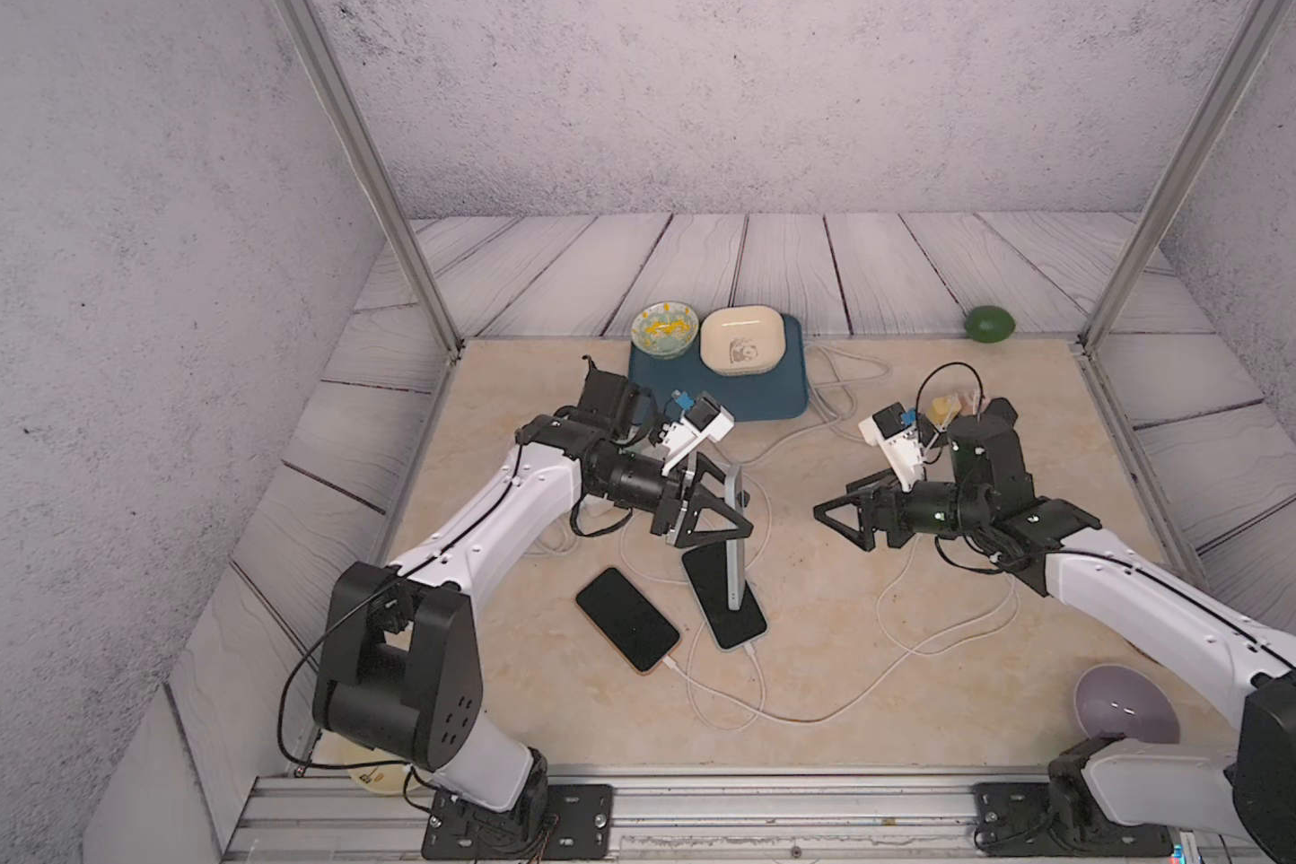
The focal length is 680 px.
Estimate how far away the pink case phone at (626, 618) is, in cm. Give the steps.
Actual size ≈ 15.4 cm
Edges: (586, 579), (665, 658)
Size in pixels = √((665 − 586)² + (658 − 579)²) = 112 px
Distance = focal length × actual size / size in pixels = 680 × 15.4 / 112 = 93.5 cm
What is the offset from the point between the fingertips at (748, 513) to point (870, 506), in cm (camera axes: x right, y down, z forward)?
12.5, -1.4, -3.4
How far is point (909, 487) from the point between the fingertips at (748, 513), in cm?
17.6
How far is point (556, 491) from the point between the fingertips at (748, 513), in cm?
23.4
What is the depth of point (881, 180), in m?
1.041
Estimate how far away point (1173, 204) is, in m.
1.027
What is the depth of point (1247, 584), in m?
0.910
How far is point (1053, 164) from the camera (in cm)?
101.4
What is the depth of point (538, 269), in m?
1.163
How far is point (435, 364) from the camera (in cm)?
124.0
